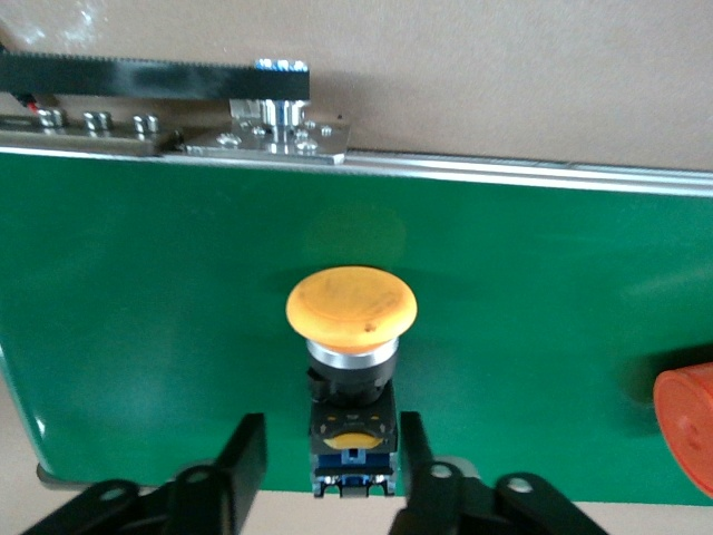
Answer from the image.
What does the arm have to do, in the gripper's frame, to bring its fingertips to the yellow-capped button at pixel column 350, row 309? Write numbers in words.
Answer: right one centimetre, then up five centimetres, then back three centimetres
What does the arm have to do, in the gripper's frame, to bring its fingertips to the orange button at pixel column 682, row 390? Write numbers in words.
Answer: right thirteen centimetres, then up two centimetres, then back one centimetre
